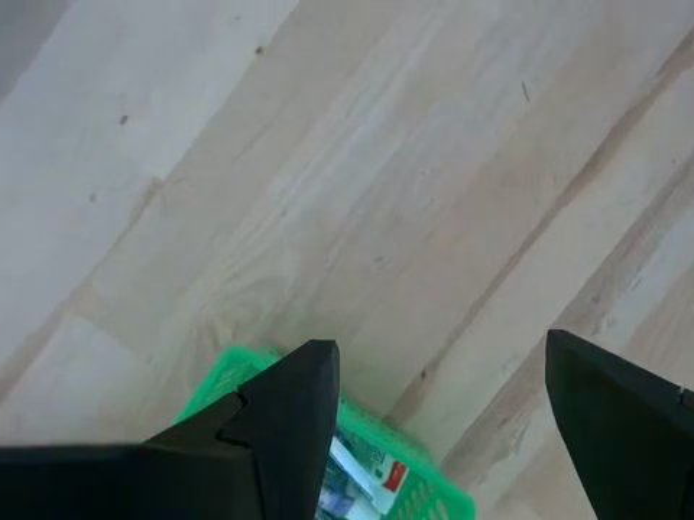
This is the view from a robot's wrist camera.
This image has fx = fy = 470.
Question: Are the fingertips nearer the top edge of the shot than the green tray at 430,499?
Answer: Yes

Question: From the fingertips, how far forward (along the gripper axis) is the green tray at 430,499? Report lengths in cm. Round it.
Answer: 10 cm

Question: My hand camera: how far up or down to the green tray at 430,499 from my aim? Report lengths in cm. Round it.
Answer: Down: 16 cm

